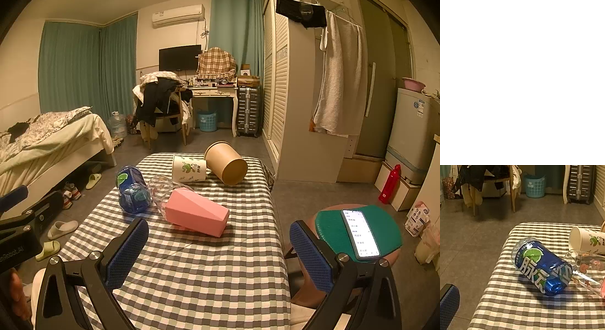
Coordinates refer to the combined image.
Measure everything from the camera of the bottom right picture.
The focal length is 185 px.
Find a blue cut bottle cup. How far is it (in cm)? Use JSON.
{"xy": [540, 265], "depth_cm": 29.9}
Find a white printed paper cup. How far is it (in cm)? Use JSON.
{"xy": [589, 240], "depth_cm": 39.3}
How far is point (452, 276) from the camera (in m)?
1.106
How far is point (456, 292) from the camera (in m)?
0.105
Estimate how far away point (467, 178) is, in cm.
175.7
